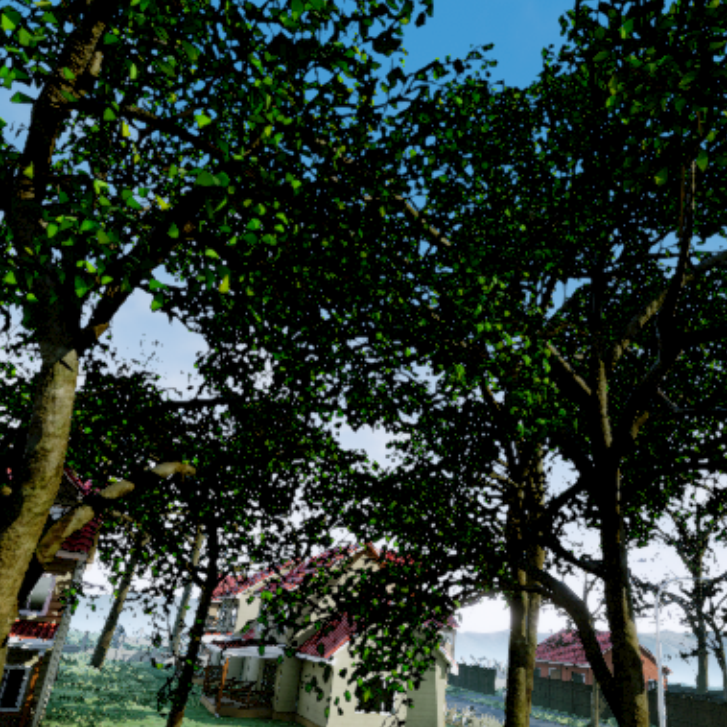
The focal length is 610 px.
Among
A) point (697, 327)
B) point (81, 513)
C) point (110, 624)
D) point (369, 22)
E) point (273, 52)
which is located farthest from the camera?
point (110, 624)

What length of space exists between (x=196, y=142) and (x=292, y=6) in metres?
5.57

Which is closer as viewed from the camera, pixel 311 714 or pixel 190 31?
pixel 190 31

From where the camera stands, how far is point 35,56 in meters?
10.9

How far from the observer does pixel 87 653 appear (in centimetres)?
5738

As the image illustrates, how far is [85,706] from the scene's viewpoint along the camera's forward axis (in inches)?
1168

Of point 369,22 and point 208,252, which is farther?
point 369,22

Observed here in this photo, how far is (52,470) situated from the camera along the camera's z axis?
25.2 feet

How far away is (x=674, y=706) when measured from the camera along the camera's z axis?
42.5m

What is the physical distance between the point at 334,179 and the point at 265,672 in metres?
32.7

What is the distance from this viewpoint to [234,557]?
49.2 ft

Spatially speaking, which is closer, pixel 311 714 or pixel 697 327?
pixel 697 327

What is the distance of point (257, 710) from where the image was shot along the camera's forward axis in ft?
102

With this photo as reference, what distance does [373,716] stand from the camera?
27825 millimetres

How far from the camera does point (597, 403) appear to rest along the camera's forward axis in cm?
1226

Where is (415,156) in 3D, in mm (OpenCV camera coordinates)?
(750, -2814, 8587)

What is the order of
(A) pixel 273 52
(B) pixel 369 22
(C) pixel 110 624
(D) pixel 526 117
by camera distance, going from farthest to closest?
(C) pixel 110 624, (D) pixel 526 117, (B) pixel 369 22, (A) pixel 273 52

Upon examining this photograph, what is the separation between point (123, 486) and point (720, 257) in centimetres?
1292

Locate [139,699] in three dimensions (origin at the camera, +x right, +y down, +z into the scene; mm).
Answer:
(-11996, 18219, 32956)

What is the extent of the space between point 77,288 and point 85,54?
16.7 feet

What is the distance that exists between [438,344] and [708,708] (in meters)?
45.0

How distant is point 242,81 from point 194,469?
22.8 feet

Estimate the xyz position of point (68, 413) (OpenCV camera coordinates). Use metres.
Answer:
(-3.68, 0.66, 7.98)
